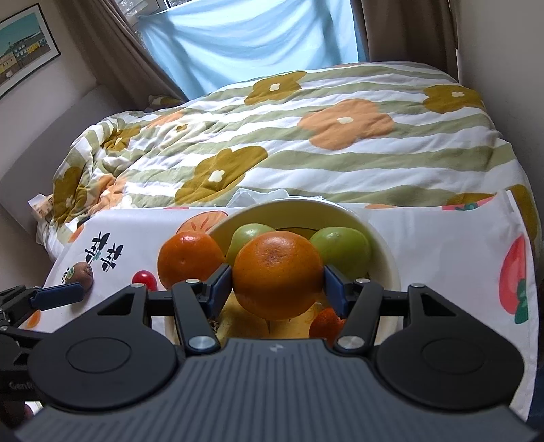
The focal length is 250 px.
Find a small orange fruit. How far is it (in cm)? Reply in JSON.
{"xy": [278, 269], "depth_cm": 12.1}
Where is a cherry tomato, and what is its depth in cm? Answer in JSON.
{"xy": [144, 276], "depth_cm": 26.1}
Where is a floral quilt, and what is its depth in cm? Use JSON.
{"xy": [393, 134], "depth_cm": 61.5}
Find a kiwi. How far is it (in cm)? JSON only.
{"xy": [80, 273], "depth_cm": 29.1}
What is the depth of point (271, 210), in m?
0.258
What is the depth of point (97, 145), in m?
1.011
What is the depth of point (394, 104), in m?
0.704
